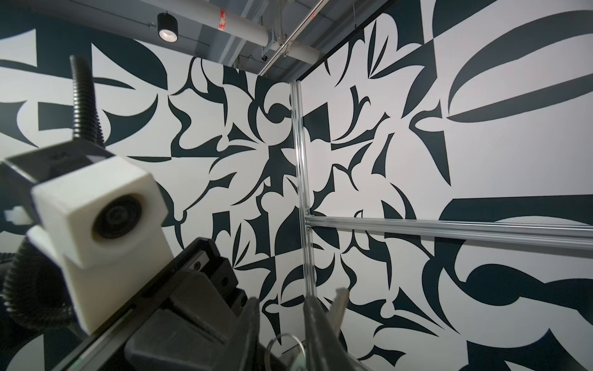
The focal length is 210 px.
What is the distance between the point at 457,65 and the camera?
0.43 meters

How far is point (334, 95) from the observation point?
70.7 cm

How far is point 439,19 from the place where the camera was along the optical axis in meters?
0.45

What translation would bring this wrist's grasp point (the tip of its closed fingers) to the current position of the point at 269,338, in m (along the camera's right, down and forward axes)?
(-0.048, 0.456, 0.650)

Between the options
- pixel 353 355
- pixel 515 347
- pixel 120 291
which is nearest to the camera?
pixel 120 291

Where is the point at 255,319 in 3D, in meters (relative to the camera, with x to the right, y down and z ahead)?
(-0.012, 0.053, 0.089)

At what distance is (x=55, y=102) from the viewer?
1.620 feet

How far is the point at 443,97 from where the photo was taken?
0.45 m

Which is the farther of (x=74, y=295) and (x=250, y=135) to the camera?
(x=250, y=135)

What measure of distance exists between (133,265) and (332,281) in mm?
754

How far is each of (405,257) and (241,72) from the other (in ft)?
2.53

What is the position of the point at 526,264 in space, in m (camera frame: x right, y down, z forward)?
(0.436, 0.128, 0.370)

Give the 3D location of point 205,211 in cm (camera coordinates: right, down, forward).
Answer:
(-24.4, 7.2, 65.8)

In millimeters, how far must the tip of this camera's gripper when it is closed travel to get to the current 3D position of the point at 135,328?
74

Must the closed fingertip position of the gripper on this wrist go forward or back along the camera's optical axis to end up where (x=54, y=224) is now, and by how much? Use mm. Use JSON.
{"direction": "back", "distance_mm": 26}

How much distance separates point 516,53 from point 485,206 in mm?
257

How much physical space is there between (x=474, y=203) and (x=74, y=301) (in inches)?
23.03

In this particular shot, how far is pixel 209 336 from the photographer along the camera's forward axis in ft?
0.33

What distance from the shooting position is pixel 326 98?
29.06 inches

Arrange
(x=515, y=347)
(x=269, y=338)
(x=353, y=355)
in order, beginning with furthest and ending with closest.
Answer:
(x=269, y=338)
(x=353, y=355)
(x=515, y=347)

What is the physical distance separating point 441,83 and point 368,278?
1.694 ft

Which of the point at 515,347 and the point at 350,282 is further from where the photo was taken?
the point at 350,282

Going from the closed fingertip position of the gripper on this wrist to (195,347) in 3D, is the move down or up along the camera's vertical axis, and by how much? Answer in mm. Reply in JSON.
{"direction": "down", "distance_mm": 19}

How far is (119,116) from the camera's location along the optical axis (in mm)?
557

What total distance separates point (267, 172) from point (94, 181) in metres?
0.71

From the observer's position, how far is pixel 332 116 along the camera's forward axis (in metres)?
0.72

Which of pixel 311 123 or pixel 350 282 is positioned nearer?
pixel 350 282
